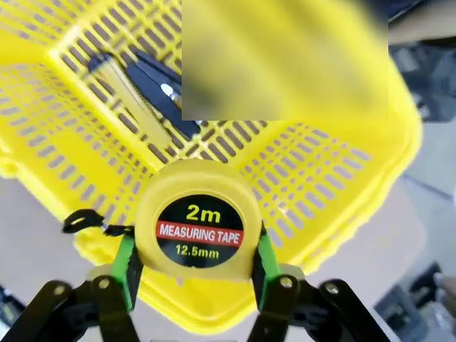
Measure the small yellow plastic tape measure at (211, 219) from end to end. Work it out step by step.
True size ≈ 5.2 cm
Edges: (136, 216), (261, 221)
Size in pixels = √((261 − 136)² + (221 − 216)²) = 125 px
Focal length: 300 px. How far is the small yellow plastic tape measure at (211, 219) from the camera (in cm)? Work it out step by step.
Depth = focal length × true size ÷ size in pixels = 300 × 5.2 ÷ 125 = 12.5 cm
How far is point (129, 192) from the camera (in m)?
0.281
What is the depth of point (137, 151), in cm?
36.8
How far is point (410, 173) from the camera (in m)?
1.459
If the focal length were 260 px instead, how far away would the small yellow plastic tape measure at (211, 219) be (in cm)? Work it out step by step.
Depth = focal length × true size ÷ size in pixels = 260 × 5.2 ÷ 125 = 10.8 cm
